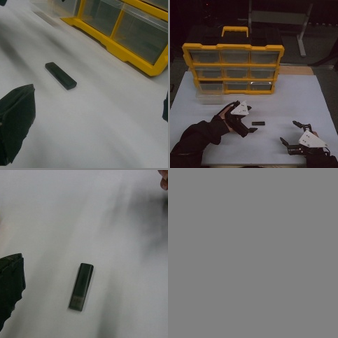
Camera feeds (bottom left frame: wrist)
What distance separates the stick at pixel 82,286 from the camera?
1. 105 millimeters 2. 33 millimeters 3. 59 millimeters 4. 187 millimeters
4
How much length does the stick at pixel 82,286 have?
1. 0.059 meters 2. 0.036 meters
1
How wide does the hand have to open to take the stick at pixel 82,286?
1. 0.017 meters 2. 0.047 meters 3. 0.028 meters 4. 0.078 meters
1
